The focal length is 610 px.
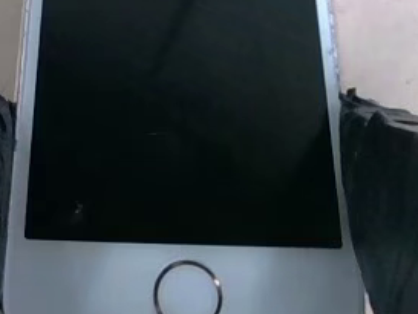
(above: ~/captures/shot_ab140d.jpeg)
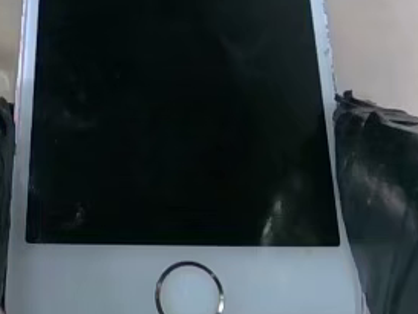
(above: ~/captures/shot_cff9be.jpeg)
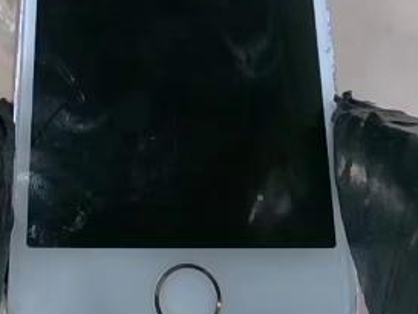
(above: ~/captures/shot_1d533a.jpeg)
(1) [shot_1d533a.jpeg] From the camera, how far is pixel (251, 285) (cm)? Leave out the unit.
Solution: 10.0
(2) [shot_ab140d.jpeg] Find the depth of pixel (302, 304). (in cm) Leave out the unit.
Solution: 9.7
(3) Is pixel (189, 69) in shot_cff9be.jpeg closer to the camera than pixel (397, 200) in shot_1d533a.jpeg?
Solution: No.
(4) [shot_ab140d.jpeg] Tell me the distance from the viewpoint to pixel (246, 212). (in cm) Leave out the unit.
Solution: 9.8
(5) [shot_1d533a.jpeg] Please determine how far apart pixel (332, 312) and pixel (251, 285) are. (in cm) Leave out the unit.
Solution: 1.4
